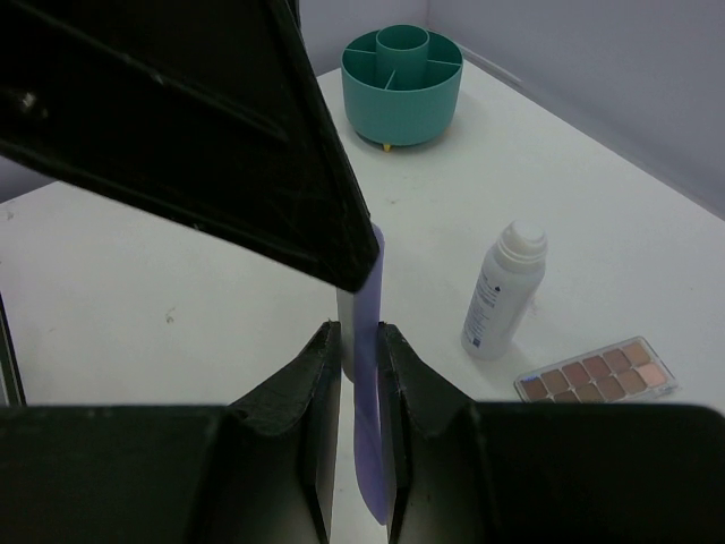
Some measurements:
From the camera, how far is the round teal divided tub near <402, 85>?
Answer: 53.2 cm.
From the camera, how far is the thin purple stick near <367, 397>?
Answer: 14.6 cm.
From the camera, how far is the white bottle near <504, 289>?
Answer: 31.6 cm.
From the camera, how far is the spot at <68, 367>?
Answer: 41.3 cm.
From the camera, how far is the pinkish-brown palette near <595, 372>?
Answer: 38.9 cm.
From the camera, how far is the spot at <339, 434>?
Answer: 36.9 cm.
